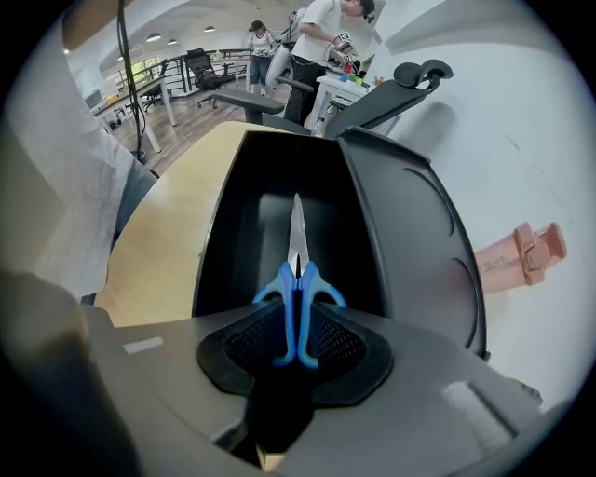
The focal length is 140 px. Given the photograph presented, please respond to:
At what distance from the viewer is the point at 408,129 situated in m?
0.582

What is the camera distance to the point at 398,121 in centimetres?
69.3

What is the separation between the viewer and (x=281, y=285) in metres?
0.101

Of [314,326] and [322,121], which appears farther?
[322,121]

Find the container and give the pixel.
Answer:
(400, 233)

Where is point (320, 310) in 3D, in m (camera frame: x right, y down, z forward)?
(0.014, 0.049, 0.083)

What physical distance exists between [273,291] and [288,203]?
0.096 m

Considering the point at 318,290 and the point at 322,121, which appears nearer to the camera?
the point at 318,290

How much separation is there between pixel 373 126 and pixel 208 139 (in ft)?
1.732

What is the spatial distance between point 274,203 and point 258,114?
460 mm

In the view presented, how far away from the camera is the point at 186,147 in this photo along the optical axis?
39.96 inches

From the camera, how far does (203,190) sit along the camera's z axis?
0.159 meters

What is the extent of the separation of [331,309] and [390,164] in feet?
0.479

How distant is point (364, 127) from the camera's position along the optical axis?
0.416 metres

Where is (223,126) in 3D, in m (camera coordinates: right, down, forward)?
(-0.149, -0.216, 0.220)

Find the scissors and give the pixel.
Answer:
(296, 270)

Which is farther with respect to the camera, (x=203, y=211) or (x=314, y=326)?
(x=203, y=211)

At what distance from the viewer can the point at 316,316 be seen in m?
0.088

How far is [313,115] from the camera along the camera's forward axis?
3.185 ft
